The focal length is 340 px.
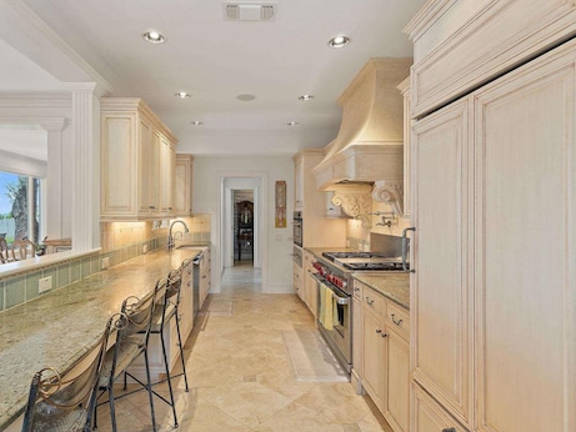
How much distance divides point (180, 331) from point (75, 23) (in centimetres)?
263

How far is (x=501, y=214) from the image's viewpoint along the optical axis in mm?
1196

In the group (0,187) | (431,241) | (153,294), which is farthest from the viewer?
(0,187)

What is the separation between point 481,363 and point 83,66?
118 inches

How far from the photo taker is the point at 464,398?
1.38m

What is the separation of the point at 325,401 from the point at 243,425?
0.67 metres

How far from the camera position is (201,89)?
3.41 m

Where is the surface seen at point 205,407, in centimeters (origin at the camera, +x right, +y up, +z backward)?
(-60, -137, -237)

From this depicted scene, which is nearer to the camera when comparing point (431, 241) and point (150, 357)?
point (431, 241)

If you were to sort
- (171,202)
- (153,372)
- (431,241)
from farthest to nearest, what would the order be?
(171,202) → (153,372) → (431,241)

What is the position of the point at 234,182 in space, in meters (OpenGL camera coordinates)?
(-1.47, 0.88, -8.81)

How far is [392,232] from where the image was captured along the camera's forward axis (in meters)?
3.61

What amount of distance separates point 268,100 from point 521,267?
3.25 meters

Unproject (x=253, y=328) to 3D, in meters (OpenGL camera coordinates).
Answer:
(-0.45, -1.37, -4.08)

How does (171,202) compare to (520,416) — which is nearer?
(520,416)

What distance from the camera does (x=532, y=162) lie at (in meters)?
1.07

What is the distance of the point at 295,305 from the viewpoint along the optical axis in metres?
5.21

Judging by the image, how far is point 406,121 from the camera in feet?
8.25

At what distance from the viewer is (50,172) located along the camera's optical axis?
123 inches

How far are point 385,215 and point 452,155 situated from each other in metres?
2.25

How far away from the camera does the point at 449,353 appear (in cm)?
147

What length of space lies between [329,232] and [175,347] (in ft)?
9.23

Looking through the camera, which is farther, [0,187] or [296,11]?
[0,187]
